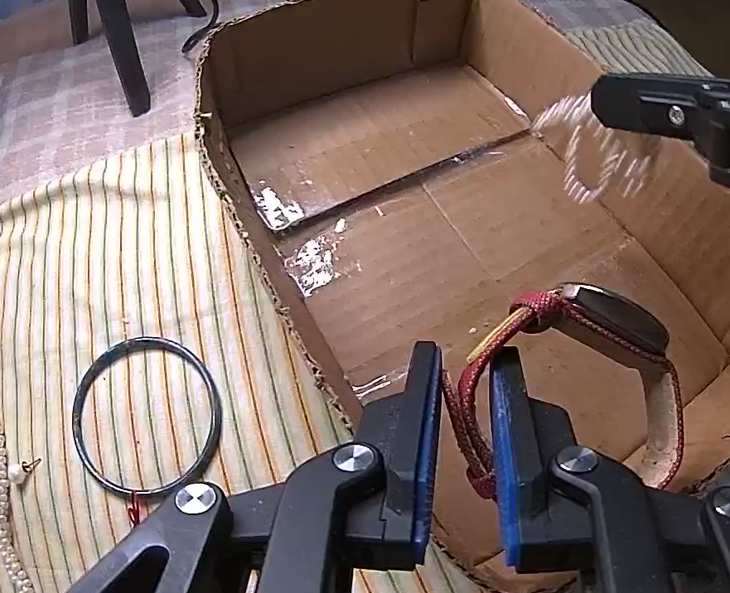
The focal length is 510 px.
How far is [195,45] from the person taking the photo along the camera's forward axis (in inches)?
12.36

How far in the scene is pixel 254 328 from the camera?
0.704ft

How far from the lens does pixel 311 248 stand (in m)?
0.226

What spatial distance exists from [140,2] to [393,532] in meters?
0.437

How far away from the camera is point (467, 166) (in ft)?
0.816

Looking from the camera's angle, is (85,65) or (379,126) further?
(85,65)

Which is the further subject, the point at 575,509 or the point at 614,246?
the point at 614,246

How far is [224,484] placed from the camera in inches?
7.25

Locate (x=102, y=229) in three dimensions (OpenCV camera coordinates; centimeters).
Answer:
(-13.7, -3.0, 23.7)

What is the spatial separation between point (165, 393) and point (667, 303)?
22.6cm

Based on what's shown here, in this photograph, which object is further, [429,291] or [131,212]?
[131,212]

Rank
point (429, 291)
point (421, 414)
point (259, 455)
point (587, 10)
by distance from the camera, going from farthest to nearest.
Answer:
point (587, 10) > point (429, 291) > point (259, 455) > point (421, 414)

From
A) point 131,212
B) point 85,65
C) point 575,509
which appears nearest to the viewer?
point 575,509

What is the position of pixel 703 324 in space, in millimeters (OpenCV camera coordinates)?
(156, 17, 202)

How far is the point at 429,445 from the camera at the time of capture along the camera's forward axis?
0.088 metres

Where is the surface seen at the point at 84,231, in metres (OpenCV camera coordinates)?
(-0.148, -0.028, 0.237)

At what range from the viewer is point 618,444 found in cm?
18.1

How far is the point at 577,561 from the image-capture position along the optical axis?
65mm

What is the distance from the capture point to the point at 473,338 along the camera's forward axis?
0.204 metres

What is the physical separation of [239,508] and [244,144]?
21.2 cm

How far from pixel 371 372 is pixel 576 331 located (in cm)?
10.4

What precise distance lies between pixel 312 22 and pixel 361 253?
12.4cm

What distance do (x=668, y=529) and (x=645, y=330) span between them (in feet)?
0.181
